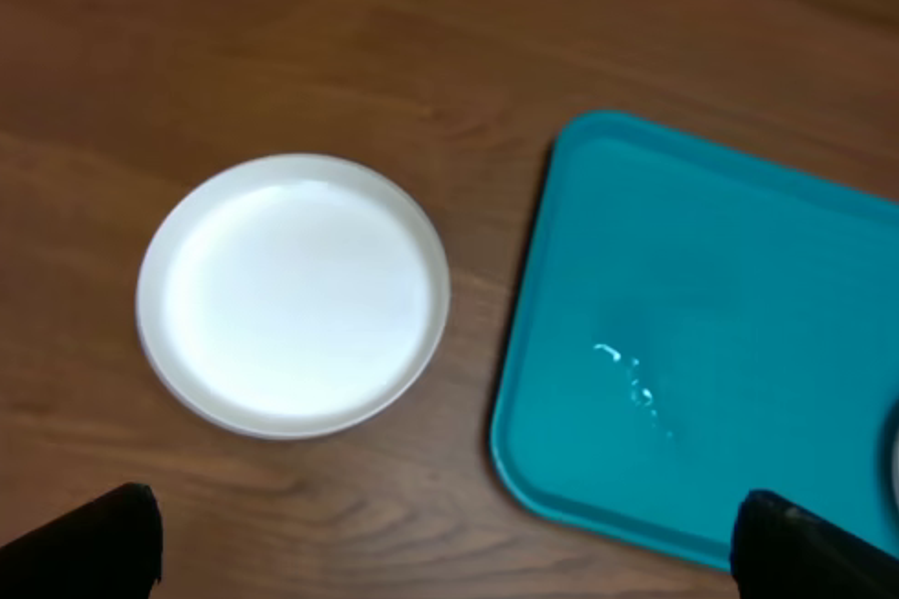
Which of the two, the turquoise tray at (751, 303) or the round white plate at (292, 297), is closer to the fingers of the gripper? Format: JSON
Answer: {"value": "round white plate"}
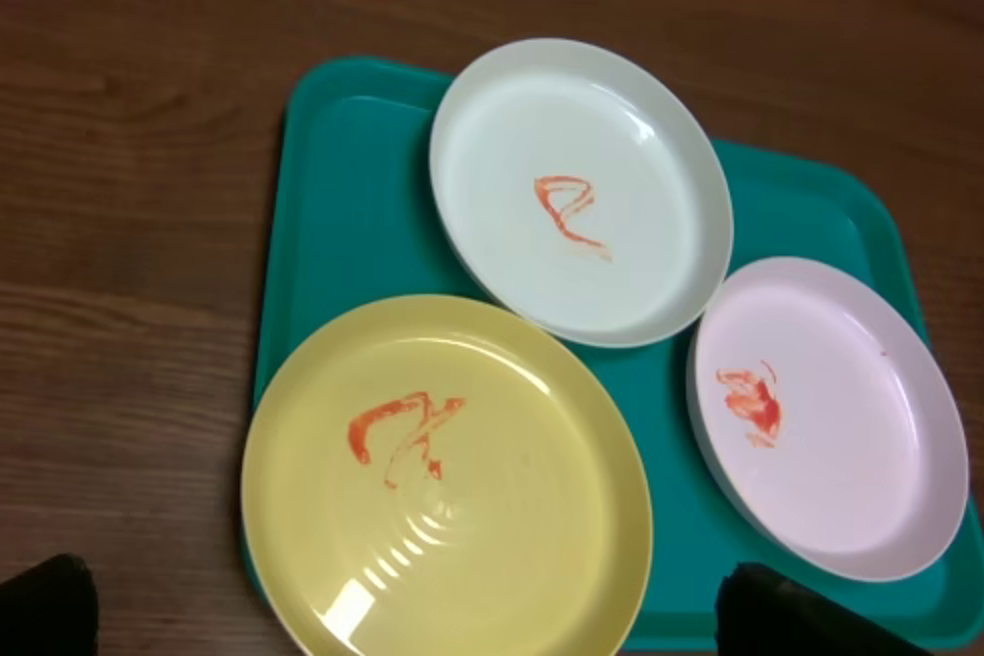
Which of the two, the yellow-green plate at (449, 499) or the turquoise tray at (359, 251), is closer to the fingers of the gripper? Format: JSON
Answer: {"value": "yellow-green plate"}
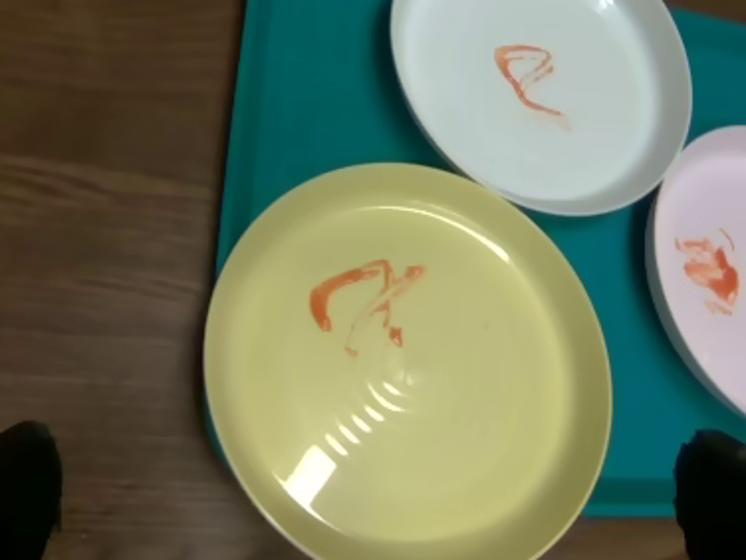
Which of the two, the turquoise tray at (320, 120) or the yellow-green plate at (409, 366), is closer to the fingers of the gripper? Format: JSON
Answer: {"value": "yellow-green plate"}
